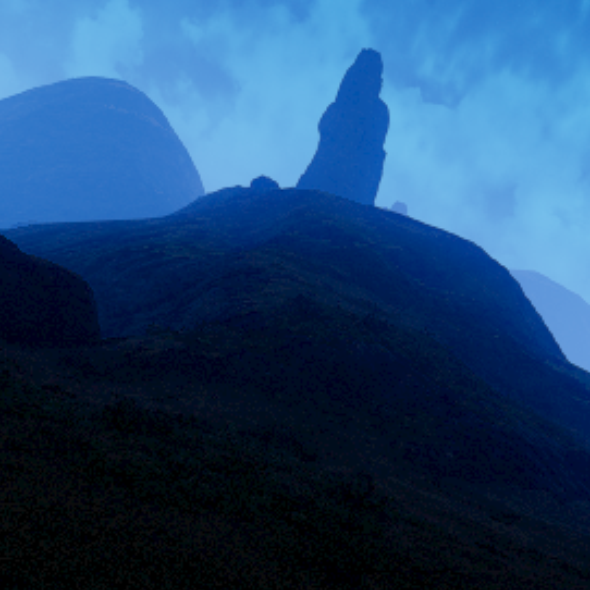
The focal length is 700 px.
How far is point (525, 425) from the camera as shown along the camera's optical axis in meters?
35.9

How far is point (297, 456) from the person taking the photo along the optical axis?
18.0 meters

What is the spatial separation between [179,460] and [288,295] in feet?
97.3

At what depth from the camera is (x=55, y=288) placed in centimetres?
2636

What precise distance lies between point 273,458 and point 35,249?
56.3m

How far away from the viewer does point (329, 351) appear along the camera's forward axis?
31.1 m

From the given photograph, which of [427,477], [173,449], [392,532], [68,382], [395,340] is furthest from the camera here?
[395,340]

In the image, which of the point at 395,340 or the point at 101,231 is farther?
the point at 101,231

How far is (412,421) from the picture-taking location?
95.2ft

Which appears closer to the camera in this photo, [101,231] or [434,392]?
[434,392]

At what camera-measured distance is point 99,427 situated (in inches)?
487

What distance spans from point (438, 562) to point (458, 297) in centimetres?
5630

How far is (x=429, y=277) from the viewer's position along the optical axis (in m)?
67.8

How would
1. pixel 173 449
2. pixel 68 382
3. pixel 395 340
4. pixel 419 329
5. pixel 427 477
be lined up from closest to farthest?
1. pixel 173 449
2. pixel 68 382
3. pixel 427 477
4. pixel 395 340
5. pixel 419 329

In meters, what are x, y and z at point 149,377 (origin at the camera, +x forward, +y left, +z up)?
(24.36, 5.14, -2.91)

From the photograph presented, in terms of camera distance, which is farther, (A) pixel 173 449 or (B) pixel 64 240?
(B) pixel 64 240

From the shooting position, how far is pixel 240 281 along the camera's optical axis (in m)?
43.2

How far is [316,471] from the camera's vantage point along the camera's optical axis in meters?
15.6

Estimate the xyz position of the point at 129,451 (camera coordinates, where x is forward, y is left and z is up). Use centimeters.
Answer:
(1082, 260, -246)

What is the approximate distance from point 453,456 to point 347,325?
31.1ft

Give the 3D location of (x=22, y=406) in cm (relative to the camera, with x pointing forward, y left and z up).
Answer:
(1208, 476, -194)

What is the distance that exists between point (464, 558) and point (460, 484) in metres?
15.6

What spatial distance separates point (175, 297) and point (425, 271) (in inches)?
1208
